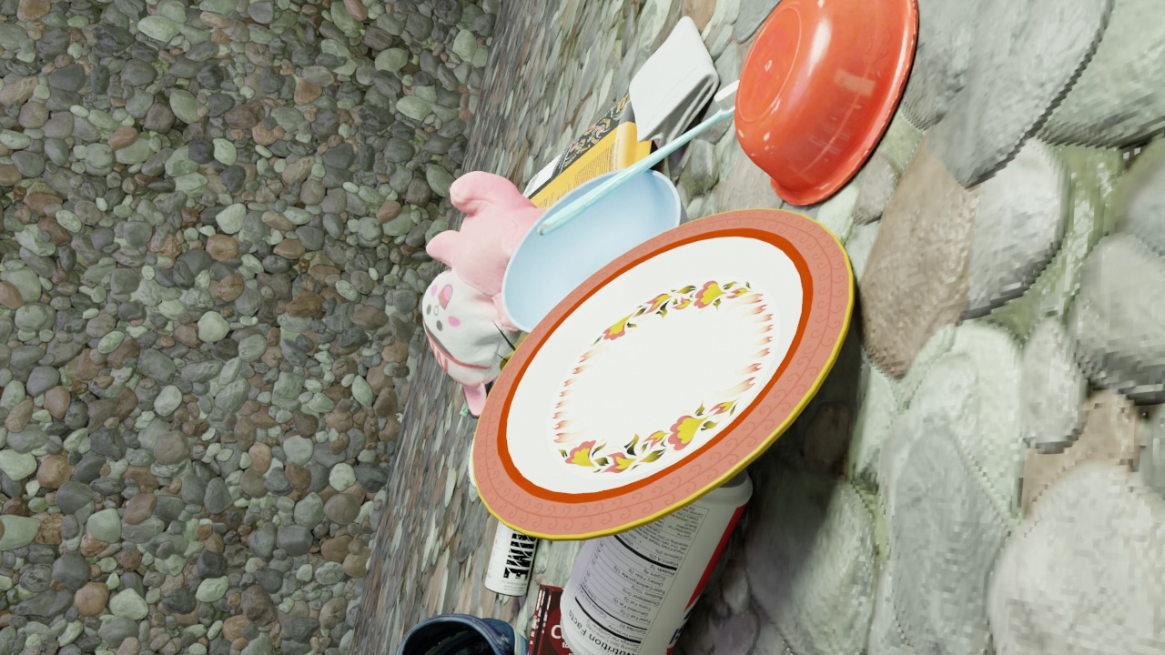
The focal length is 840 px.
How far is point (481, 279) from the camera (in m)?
0.73
